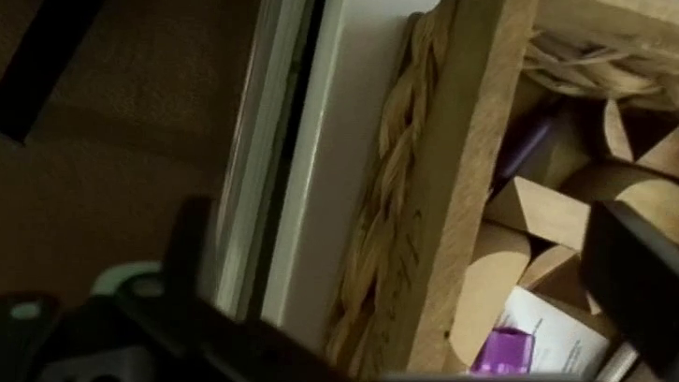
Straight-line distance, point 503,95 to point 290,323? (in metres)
0.16
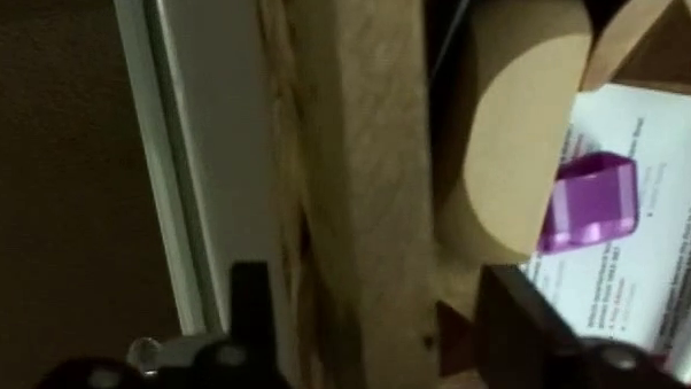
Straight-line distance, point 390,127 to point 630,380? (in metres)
0.05
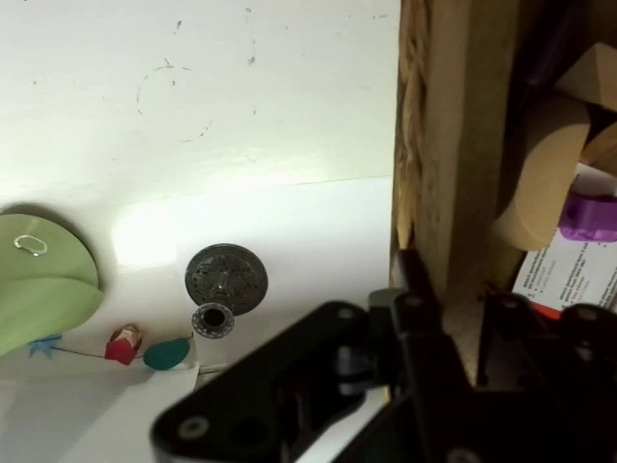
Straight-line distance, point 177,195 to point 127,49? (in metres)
0.15
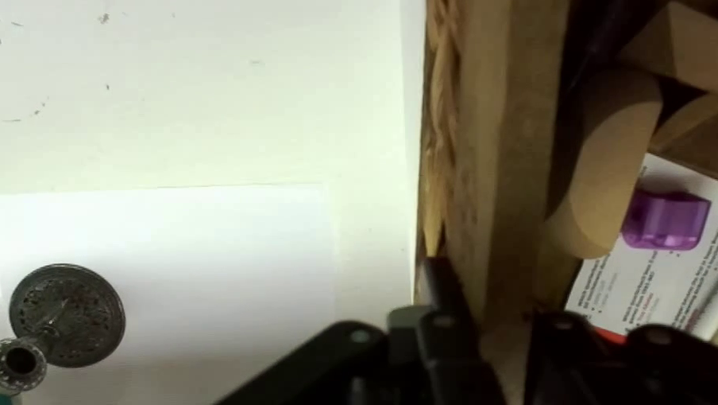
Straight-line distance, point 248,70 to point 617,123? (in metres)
0.33
